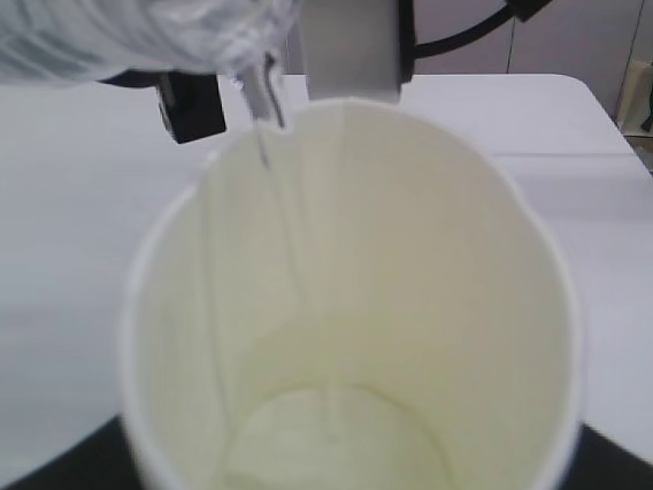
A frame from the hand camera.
1. I'm trying to figure out if point (591, 303) or point (616, 414) is closer to the camera. Which?
Point (616, 414).
2. For this image, is the camera closer to point (94, 454) or not, when compared with point (476, 104)?
Yes.
3. Which is nearer to the camera, would you say: point (609, 475) or point (536, 115)?
Point (609, 475).
4. Point (130, 451) is how far from the camera? Measure in mm.
Roughly 78 mm.
5. What's the as-the-crow-flies distance from point (536, 115) to point (130, 451)? Measure in mm.
Roughly 425 mm.
6. Distance from point (94, 454) to point (616, 414)? Measure in mm.
Roughly 200 mm.
